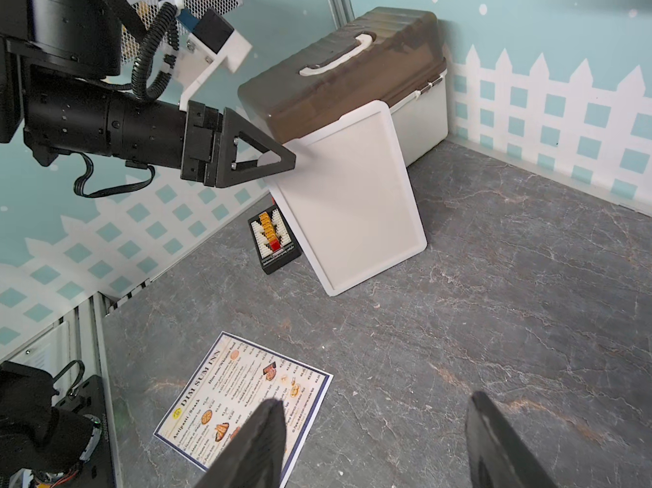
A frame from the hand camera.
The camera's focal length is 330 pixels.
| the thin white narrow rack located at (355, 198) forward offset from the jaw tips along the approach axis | 34.0 cm. |
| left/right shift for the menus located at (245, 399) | Left 16.8 cm. |
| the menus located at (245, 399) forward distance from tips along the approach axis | 23.2 cm. |
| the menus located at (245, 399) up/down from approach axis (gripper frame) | Down 28.1 cm. |
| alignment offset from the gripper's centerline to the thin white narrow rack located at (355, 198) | Left 2.3 cm, down 5.8 cm. |
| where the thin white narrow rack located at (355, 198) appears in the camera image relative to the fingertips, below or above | Above. |
